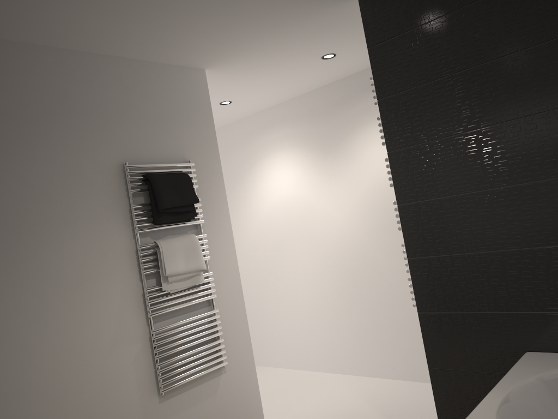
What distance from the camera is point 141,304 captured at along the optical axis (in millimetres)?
2641

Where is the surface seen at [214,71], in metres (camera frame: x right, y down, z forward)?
(-0.44, -0.85, 3.34)

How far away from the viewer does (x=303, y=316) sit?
457 centimetres

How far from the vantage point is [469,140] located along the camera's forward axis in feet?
7.33

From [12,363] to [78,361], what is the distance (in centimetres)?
30

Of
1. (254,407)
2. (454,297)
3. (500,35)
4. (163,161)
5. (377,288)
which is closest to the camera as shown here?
(500,35)

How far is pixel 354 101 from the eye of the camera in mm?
4020

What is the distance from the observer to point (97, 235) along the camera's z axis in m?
2.52

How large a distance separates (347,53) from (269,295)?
252cm

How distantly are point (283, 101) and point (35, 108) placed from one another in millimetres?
2485

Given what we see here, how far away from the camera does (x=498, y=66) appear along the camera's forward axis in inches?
83.8

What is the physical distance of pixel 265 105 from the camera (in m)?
4.55

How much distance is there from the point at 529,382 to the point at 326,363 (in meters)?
2.78

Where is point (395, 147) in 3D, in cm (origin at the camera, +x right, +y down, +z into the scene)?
(60, -24, 249)

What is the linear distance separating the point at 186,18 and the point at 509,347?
7.27 ft

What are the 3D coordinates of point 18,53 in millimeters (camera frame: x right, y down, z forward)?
(-1287, -689, 2383)

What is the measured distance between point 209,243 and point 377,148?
1650 millimetres

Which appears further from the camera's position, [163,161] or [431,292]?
[163,161]

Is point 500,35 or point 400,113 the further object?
point 400,113

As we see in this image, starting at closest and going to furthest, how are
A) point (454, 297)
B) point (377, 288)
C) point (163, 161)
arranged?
point (454, 297) < point (163, 161) < point (377, 288)

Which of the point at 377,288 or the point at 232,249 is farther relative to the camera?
the point at 377,288

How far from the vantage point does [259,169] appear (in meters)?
4.81

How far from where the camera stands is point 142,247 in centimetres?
265
